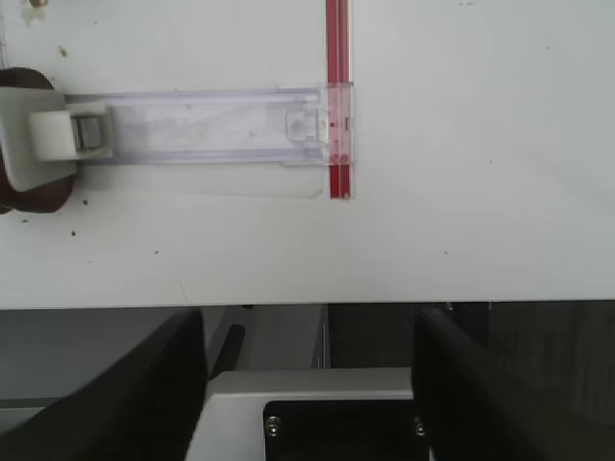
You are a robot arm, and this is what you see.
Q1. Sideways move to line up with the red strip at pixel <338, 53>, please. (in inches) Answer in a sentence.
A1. The off-center distance of the red strip at pixel <338, 53> from the gripper centerline is 0.6 in right.

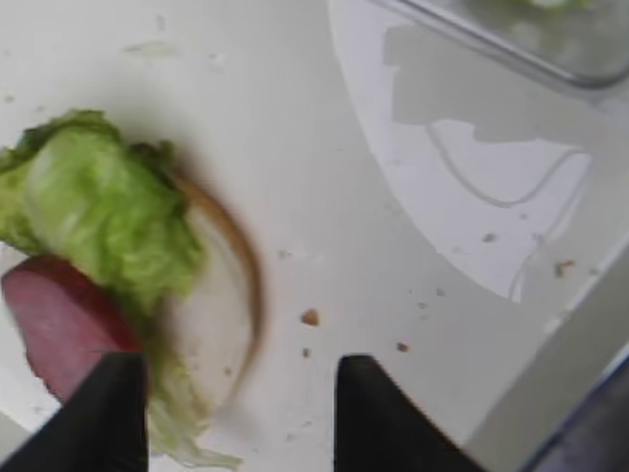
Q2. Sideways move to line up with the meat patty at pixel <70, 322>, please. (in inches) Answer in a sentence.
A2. The off-center distance of the meat patty at pixel <70, 322> from the gripper centerline is 1.9 in left.

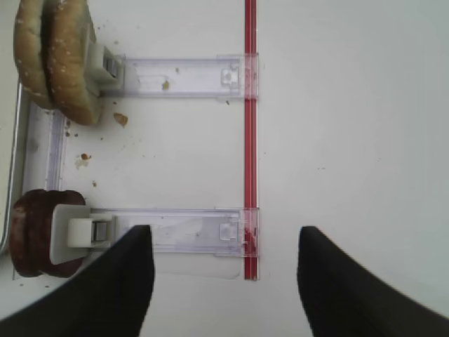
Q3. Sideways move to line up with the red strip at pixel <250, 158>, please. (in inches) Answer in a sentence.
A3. The off-center distance of the red strip at pixel <250, 158> from the gripper centerline is 0.8 in right.

